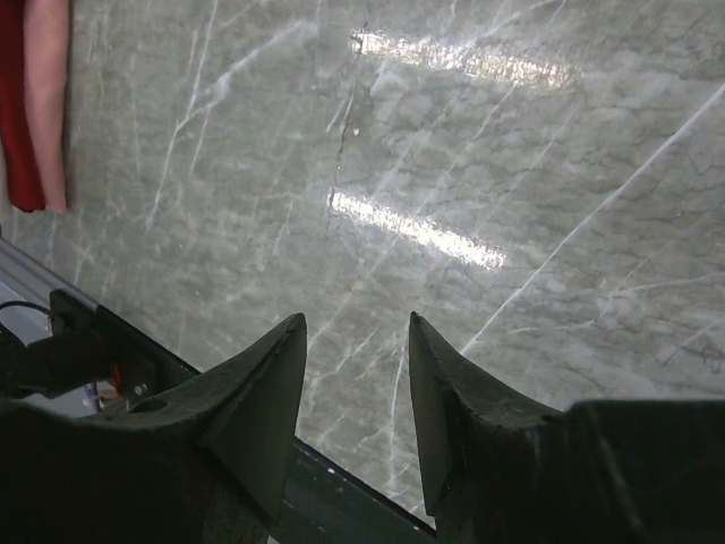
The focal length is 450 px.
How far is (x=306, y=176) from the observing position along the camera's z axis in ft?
1.015

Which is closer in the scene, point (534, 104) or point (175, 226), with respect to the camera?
point (534, 104)

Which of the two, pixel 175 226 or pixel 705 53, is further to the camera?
pixel 175 226

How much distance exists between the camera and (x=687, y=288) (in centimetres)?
21.1

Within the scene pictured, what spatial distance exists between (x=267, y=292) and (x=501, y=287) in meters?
0.186

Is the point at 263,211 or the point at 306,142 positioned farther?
the point at 263,211

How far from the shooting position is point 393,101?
264 mm

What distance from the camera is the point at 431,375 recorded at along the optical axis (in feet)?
0.309

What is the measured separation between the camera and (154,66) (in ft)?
1.188

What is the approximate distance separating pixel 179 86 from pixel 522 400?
36.9 centimetres

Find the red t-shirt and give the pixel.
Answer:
(17, 102)

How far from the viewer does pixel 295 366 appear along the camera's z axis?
0.419 ft

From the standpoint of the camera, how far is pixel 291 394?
0.124m

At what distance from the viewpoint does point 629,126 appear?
0.208 m

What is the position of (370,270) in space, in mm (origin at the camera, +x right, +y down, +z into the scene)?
(0, 0, 300)

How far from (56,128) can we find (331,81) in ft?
1.064

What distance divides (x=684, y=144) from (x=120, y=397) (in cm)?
56.5

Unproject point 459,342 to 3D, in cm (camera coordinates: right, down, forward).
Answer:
(5.5, 4.6, 27.9)
